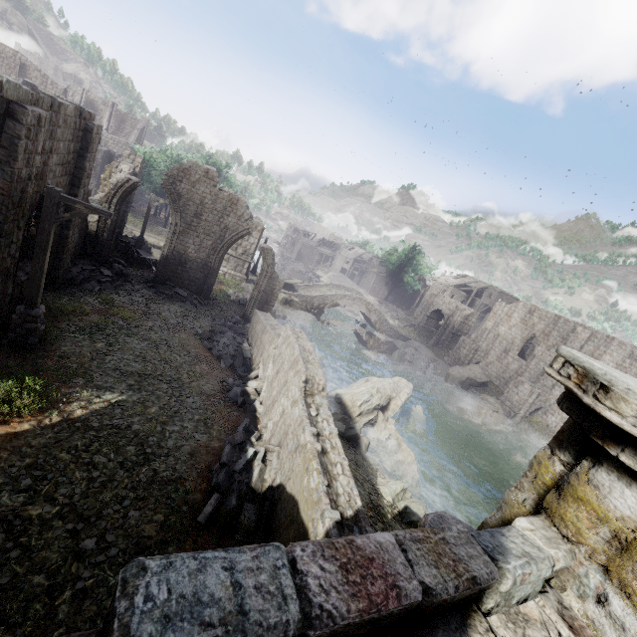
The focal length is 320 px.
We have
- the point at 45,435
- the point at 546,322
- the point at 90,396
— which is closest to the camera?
the point at 45,435

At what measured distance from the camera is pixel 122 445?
25.1 feet

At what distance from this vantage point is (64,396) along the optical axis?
8.36 meters

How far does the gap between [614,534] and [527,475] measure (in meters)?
0.70

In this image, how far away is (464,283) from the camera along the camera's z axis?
5516cm

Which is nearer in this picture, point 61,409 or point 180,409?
point 61,409

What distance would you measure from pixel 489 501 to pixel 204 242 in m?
22.8

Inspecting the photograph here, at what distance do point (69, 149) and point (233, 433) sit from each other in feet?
38.0

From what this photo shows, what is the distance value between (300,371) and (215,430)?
10.0ft

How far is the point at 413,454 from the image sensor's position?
15.8 meters

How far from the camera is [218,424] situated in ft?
32.0

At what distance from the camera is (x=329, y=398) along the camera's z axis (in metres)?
18.5

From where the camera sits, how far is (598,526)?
196 centimetres

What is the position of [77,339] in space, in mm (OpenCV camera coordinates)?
(-8300, 736, 10953)

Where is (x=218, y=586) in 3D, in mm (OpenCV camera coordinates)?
(-321, 859, 1021)

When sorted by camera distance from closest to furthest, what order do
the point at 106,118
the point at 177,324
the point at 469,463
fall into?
the point at 177,324, the point at 469,463, the point at 106,118

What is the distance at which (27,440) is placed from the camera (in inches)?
268

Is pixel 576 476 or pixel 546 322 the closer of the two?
pixel 576 476

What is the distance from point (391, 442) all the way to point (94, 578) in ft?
46.8

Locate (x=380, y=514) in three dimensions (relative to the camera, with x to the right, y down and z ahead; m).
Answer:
(1.95, 6.12, 9.96)

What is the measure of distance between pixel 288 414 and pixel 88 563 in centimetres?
449

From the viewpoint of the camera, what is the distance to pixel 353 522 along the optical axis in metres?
5.38

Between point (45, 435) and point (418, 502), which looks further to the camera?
point (418, 502)
